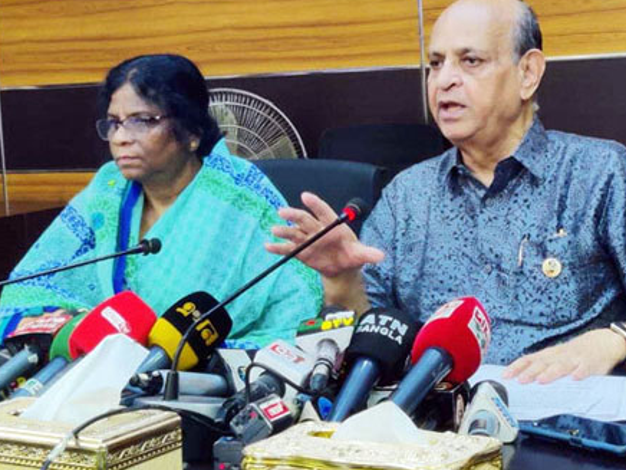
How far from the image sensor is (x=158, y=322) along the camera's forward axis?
1.49 m

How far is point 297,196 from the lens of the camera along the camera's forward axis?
248 cm

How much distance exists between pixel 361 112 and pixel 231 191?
1.78m

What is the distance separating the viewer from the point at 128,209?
2373mm

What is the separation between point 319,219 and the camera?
175cm

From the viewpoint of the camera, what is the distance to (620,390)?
154 centimetres

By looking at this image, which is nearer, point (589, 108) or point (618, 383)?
point (618, 383)

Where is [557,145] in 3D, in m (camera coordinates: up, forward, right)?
(0.16, 2.15, 0.44)

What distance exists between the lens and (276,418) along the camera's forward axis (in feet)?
4.04

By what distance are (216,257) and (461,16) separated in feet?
2.17

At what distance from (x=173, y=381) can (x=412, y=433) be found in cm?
47

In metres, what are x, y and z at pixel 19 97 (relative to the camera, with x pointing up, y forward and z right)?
(0.54, 4.74, -1.15)

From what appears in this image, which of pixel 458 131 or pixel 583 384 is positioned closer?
pixel 583 384

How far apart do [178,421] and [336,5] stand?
323cm

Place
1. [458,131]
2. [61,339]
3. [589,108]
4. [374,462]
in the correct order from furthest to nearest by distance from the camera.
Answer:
[589,108], [458,131], [61,339], [374,462]

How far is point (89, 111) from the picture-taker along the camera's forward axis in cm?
459

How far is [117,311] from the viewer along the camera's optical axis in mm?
1479

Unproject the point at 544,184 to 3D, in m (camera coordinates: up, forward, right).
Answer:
(0.09, 2.11, 0.41)

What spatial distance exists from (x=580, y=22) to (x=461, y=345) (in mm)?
2584

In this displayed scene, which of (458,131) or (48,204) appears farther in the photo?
(48,204)

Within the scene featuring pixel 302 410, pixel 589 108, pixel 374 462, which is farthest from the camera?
pixel 589 108

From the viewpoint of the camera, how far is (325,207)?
1.73m

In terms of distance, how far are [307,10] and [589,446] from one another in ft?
9.99
